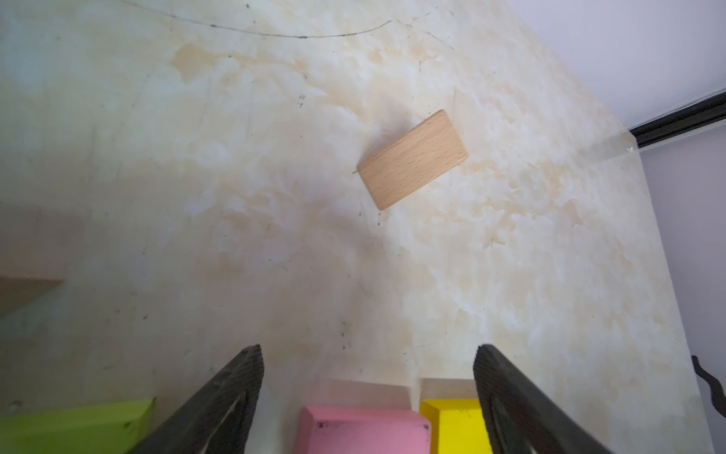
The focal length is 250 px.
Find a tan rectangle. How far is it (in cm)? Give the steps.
Location: (412, 159)
Opposite edges: (366, 187), (457, 132)
Apparent size = sqrt((457 - 366)^2 + (187 - 132)^2) = 106 px
Actual size ≈ 5.7 cm
Depth = focal length * actual size / apparent size = 250 * 5.7 / 106 = 13.4 cm
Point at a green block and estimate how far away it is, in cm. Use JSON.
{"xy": [75, 424], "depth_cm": 7.0}
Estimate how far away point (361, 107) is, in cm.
16.0
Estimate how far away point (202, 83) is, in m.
0.117
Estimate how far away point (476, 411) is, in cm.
13.6
